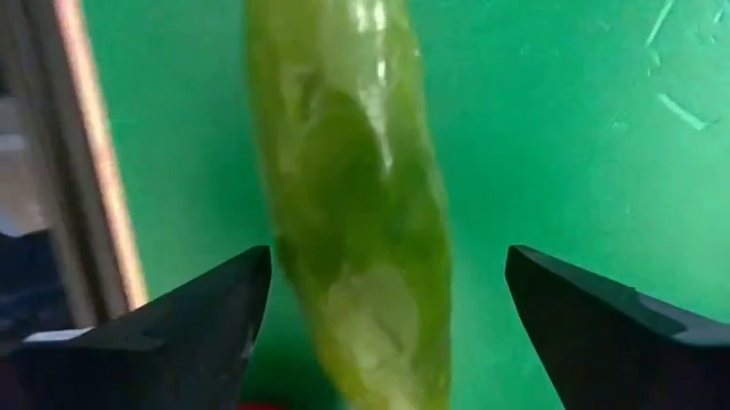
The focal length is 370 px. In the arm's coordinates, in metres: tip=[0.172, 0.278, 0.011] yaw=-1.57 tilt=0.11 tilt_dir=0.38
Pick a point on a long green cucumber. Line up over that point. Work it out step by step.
Long green cucumber: at (355, 205)
Spot straight below the gripper: (402, 268)
Offset right in the image ≈ -0.014 m
Offset up in the image ≈ 0.020 m
Image right, in the arm's axes = (cos(yaw), sin(yaw)) = (cos(-1.57), sin(-1.57)) = (0.001, -1.000)
Image up, in the arm's axes = (-sin(yaw), cos(yaw)) = (1.000, 0.001)
Move = offset right × image right + offset up × image up = -0.014 × (0.001, -1.000) + 0.020 × (1.000, 0.001) = (0.020, 0.014) m
New position = tip + move = (0.172, 0.278) + (0.020, 0.014) = (0.192, 0.292) m
Distance to move = √(0.020² + 0.014²) = 0.024 m
Lined up before the move (within 0.02 m)? 0.024 ≥ 0.02, so no
